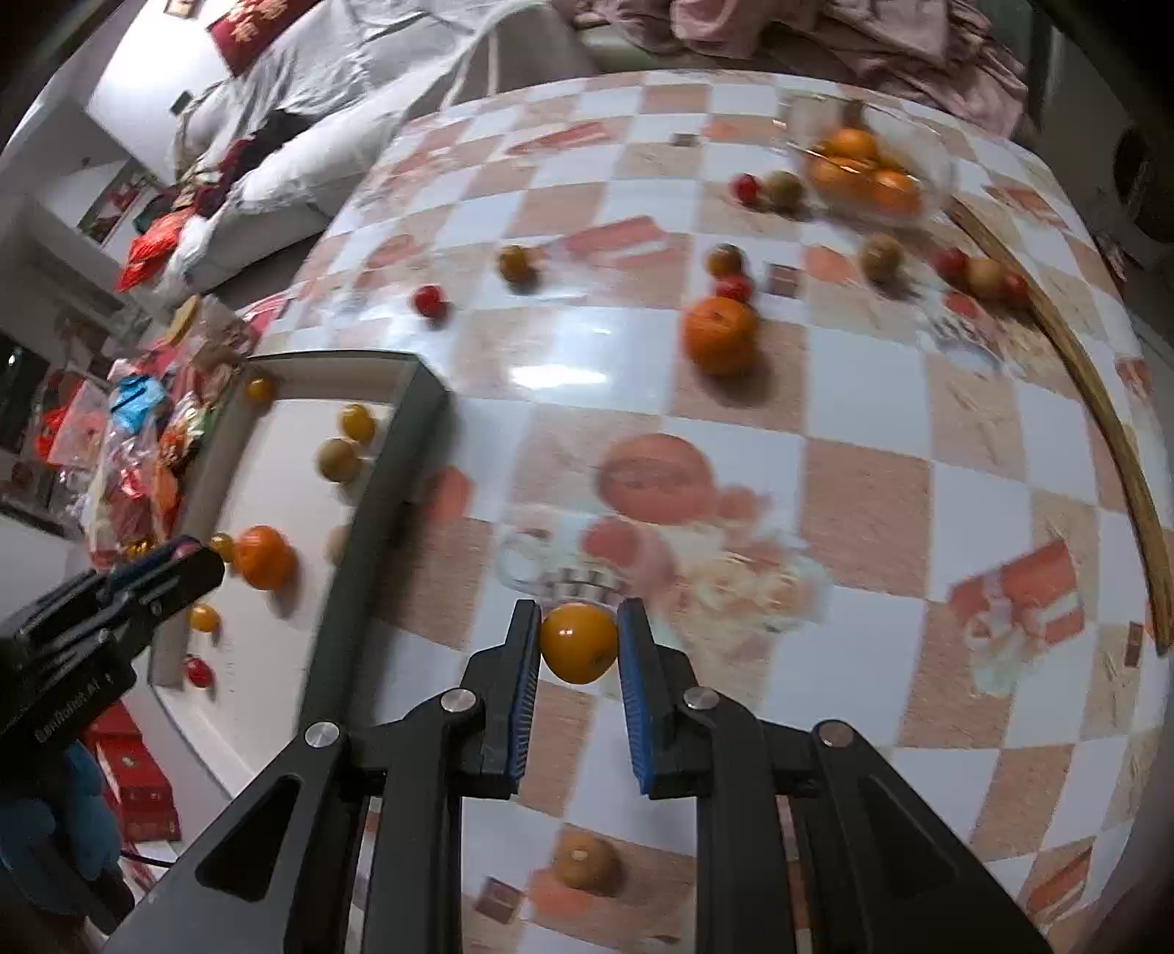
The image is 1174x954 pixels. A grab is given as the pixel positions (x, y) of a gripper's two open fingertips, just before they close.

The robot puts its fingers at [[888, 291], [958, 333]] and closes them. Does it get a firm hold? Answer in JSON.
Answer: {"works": false, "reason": "misses"}

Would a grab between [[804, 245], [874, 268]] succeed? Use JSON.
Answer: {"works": false, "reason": "finger_hits_object"}

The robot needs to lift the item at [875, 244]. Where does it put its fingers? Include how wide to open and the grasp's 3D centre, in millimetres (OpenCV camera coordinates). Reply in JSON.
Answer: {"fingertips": [[841, 251], [913, 285]], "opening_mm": 46, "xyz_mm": [169, -131, 187]}

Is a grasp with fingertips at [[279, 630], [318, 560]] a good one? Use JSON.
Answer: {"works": false, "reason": "misses"}

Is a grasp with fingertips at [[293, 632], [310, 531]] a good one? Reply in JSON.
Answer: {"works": false, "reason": "misses"}

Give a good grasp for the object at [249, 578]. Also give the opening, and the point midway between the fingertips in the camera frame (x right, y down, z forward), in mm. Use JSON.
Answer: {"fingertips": [[266, 609], [287, 517]], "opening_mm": 60, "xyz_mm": [-185, 38, 233]}

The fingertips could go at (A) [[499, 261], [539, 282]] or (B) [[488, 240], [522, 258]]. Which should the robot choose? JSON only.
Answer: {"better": "A", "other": "finger_hits_object"}

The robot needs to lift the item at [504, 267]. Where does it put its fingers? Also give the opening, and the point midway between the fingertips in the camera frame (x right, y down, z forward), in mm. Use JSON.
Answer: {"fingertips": [[487, 288], [548, 255]], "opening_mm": 43, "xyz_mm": [-36, -143, 254]}

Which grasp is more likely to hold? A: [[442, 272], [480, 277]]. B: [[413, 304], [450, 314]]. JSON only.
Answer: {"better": "B", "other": "misses"}

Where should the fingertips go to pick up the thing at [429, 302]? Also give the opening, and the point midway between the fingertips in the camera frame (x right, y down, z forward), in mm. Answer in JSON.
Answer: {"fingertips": [[401, 312], [467, 299]], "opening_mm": 55, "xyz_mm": [-94, -128, 267]}

